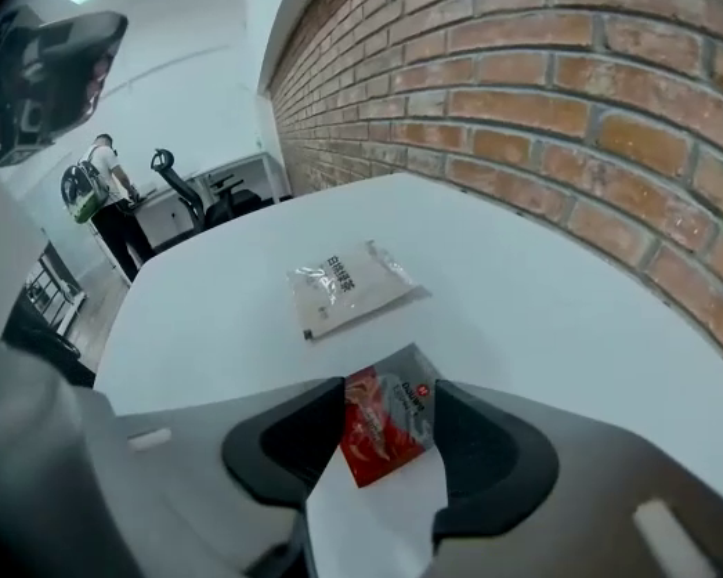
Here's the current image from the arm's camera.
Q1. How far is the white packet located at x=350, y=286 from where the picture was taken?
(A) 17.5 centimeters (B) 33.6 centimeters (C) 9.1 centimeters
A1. (A) 17.5 centimeters

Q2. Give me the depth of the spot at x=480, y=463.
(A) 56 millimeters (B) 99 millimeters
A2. (A) 56 millimeters

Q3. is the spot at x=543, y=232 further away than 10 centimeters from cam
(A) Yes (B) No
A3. (A) Yes

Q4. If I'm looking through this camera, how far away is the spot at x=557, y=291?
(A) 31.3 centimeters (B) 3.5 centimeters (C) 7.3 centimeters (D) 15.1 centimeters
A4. (D) 15.1 centimeters

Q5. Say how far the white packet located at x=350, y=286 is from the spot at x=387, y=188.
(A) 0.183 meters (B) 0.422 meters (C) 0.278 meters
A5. (C) 0.278 meters

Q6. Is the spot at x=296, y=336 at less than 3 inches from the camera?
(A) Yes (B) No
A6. (B) No

